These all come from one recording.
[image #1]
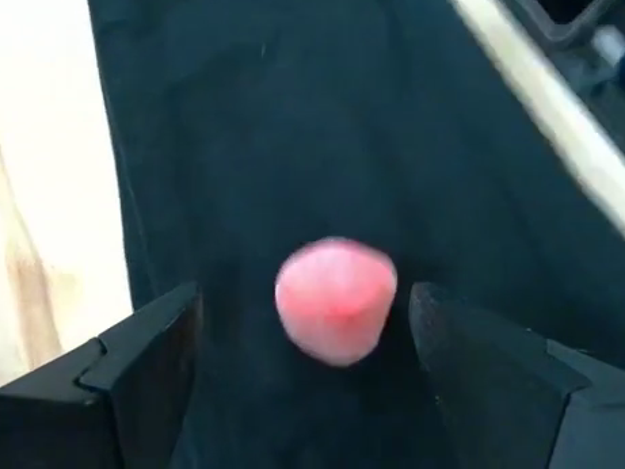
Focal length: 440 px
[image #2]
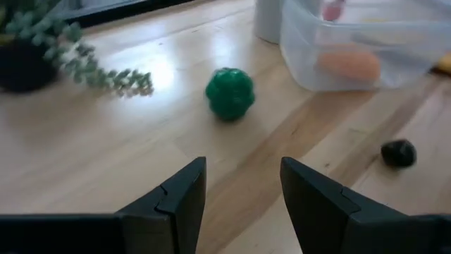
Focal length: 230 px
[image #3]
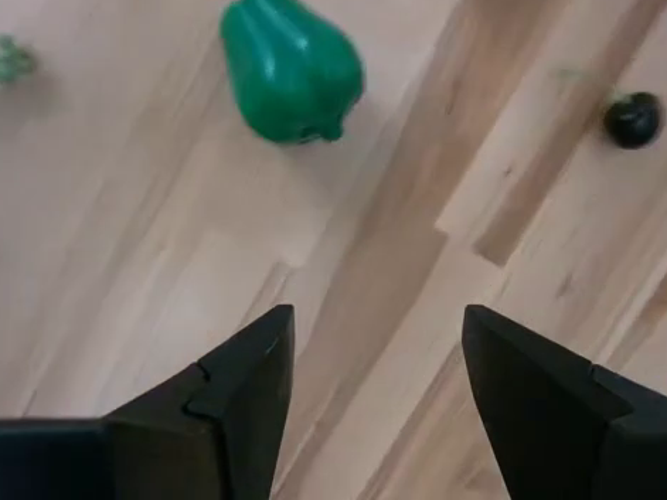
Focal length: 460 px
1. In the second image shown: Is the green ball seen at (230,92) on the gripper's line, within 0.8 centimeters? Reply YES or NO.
NO
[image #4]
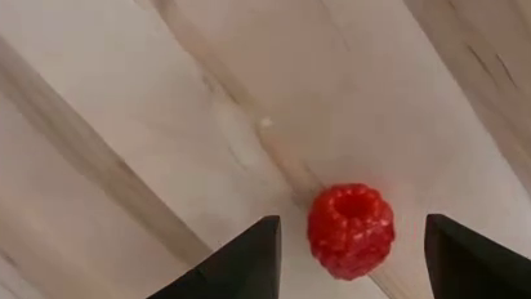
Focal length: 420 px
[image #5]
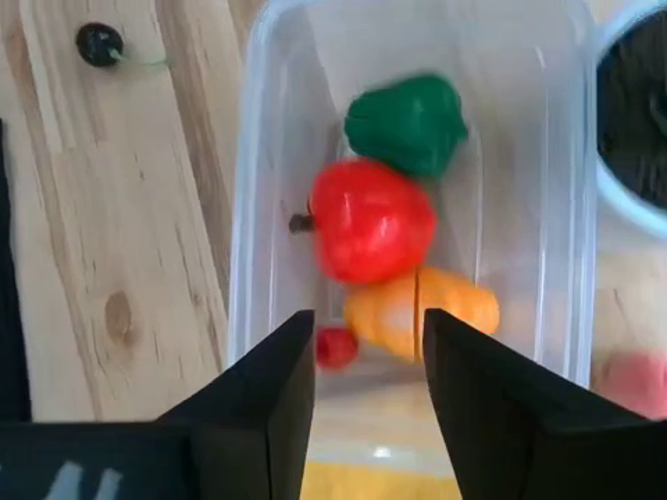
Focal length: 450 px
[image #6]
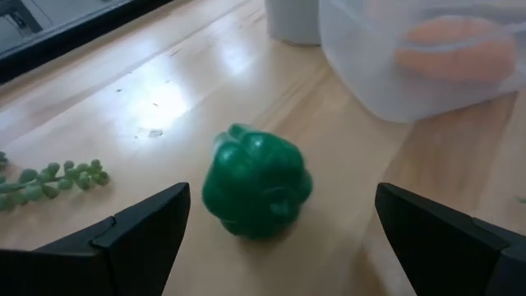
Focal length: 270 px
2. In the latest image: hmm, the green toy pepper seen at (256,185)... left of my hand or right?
left
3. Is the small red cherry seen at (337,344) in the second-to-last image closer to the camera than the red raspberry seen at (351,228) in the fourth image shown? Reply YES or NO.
NO
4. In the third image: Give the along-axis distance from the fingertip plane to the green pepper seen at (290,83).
6.5 centimeters
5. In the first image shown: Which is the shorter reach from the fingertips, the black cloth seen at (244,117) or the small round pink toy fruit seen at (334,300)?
the small round pink toy fruit
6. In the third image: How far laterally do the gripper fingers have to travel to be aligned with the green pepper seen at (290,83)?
2.8 centimeters to the left
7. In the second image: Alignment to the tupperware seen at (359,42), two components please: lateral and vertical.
11.2 centimeters to the right; 5.9 centimeters up
